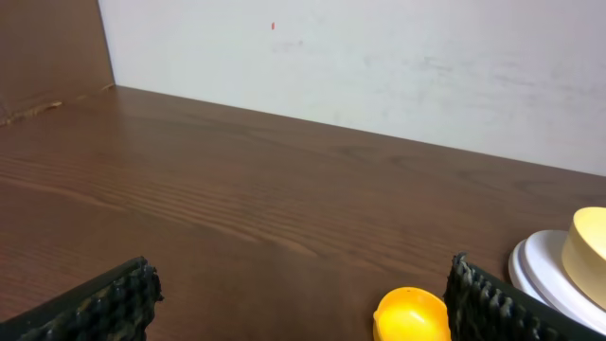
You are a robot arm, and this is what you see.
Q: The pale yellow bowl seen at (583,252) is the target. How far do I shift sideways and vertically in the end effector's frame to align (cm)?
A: Right by 23.5 centimetres, then down by 10.3 centimetres.
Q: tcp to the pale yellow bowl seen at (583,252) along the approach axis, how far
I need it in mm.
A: Around 130 millimetres.
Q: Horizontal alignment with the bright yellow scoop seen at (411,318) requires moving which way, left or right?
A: Right.
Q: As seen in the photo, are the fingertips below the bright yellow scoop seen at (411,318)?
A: No.
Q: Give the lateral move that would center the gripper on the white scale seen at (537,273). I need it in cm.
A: Right by 21.7 centimetres.
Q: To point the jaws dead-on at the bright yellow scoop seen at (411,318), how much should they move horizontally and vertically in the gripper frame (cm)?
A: Right by 9.1 centimetres, then down by 15.5 centimetres.
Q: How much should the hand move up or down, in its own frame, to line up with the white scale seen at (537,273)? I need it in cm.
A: Down by 13.9 centimetres.
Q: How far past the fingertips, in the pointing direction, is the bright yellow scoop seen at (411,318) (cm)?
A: Around 10.7 centimetres.
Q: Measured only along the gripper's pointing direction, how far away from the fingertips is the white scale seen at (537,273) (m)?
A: Around 0.143 metres.
